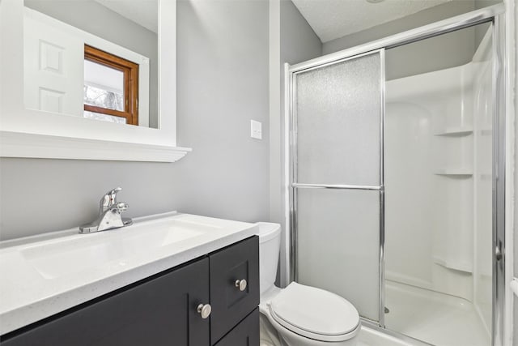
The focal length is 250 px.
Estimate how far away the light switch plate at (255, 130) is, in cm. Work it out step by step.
Edge pixels: (256, 120), (256, 138)
Real size ≈ 12.1 cm
Size in the image = 138 - 120 = 18 px
Depth = focal length × real size / size in the image = 250 × 12.1 / 18 = 168.1 cm
